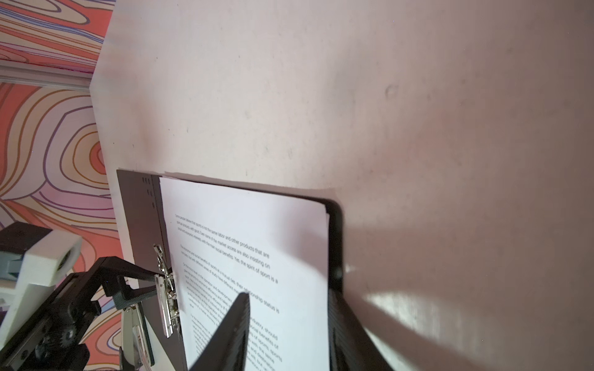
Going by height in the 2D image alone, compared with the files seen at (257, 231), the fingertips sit lower.
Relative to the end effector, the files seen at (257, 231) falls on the left.
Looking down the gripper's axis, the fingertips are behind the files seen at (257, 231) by 4cm.
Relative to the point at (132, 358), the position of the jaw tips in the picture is higher.
